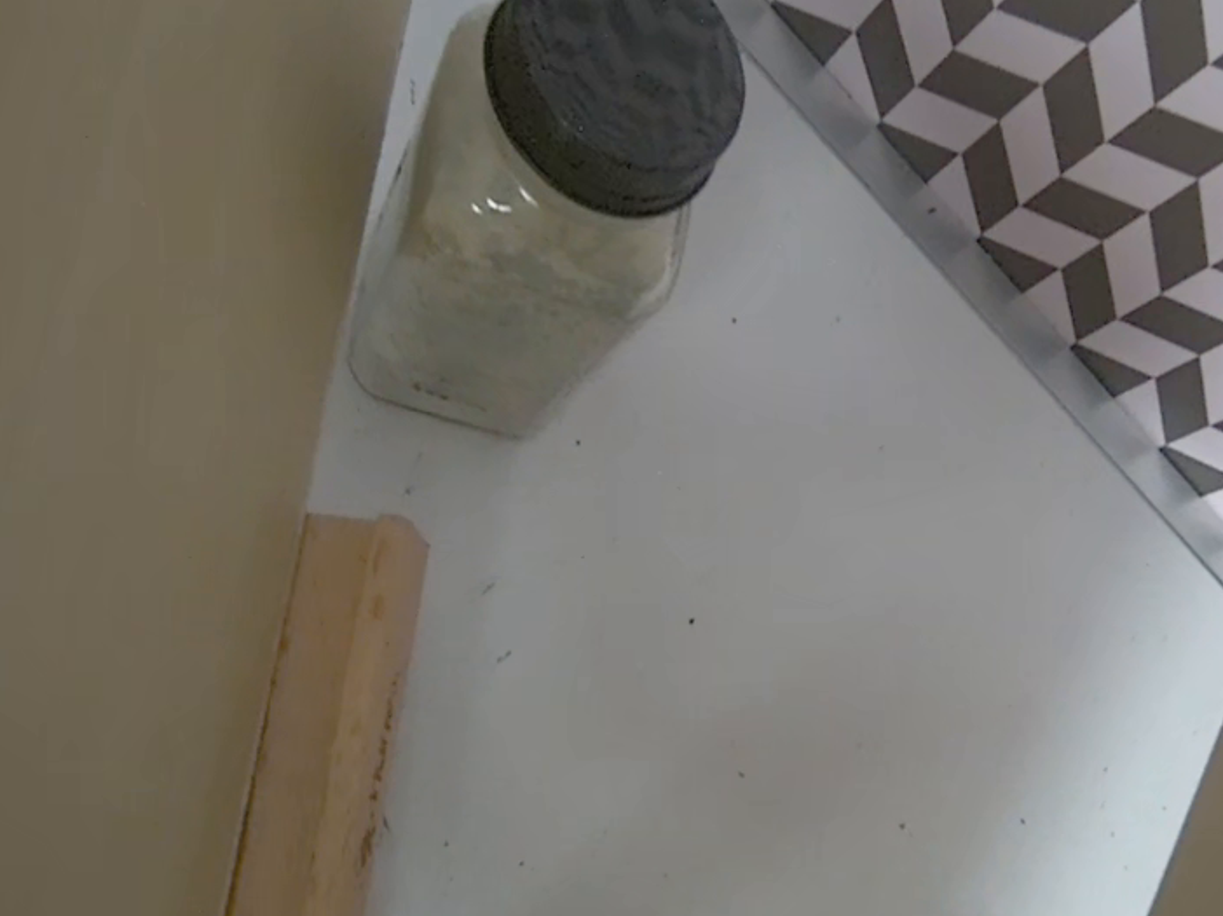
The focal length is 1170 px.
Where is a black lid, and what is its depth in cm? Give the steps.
Position in the image: (609, 44)
Edges: (504, 2), (725, 149)
Span in the image = sqrt((725 - 504)**2 + (149 - 2)**2) = 265 px
Physical span ~ 4.8 cm
Depth = focal length * physical span / span in the image = 1170 * 4.8 / 265 = 21.2 cm
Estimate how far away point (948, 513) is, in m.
0.404
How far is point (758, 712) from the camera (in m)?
0.336
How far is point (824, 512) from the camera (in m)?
0.376
